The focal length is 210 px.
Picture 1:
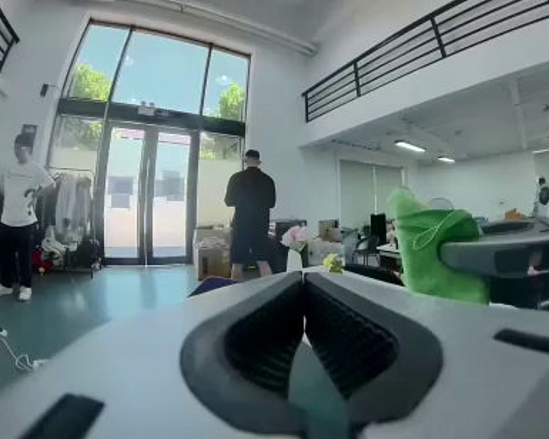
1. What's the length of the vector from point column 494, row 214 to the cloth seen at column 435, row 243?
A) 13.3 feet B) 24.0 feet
B
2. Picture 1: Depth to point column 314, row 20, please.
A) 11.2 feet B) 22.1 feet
A
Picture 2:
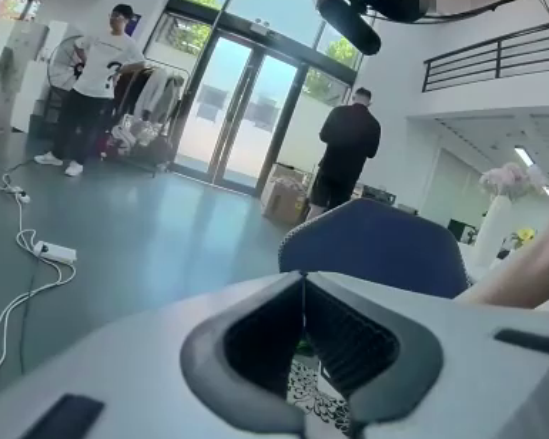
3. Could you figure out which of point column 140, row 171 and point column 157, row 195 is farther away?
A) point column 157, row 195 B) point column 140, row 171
B
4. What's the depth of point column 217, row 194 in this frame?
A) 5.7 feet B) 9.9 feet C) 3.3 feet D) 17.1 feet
B
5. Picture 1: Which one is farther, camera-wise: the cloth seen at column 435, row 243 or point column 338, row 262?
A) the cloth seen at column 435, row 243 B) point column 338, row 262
B
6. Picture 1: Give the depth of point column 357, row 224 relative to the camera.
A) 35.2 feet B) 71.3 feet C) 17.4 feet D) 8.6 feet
C
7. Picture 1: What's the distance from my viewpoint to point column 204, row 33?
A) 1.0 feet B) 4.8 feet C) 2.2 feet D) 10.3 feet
D
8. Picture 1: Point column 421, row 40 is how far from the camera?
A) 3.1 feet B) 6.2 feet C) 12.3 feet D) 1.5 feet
B
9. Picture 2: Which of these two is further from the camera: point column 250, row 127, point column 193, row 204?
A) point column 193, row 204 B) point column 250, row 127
B
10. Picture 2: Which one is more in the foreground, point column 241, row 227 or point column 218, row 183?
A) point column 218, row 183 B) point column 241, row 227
B
